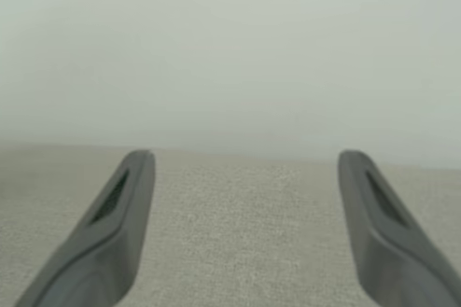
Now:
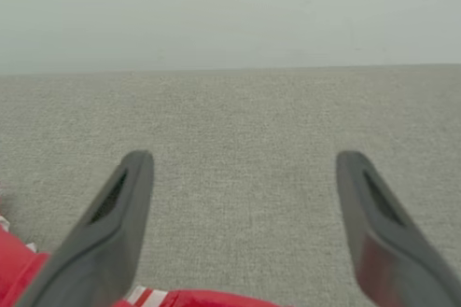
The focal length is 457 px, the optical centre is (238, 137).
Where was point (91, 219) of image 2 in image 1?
on the gripper
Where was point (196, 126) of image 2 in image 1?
[326, 241]
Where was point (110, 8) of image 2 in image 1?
[225, 84]
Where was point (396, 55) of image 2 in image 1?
out of view
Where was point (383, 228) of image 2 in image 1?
on the gripper
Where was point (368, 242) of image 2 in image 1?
on the gripper
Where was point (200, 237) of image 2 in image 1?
out of view
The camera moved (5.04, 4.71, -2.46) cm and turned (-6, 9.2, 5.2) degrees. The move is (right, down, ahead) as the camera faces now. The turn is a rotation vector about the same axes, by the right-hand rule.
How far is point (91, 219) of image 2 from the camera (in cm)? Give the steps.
Match in image 1: it moves with the camera, so can't triangulate
Depth ~ 8.6 cm
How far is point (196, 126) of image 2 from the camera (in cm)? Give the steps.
Match in image 1: (326, 241)
Lens distortion: small
Without the rotation = (326, 241) rotated by (6, -9.2, -5.2) degrees = (257, 185)
Shift in x = 257 - 196 = 61 px
Pixels from centre = 257 - 238 = 19 px
Depth = (focal length * move right - pixels from centre * move ahead) / shift = (457 * 5.04 - 19 * (-2.46)) / 61 = (2303.28 - (-46.74)) / 61 = 2350.02 / 61 = 38.5 cm
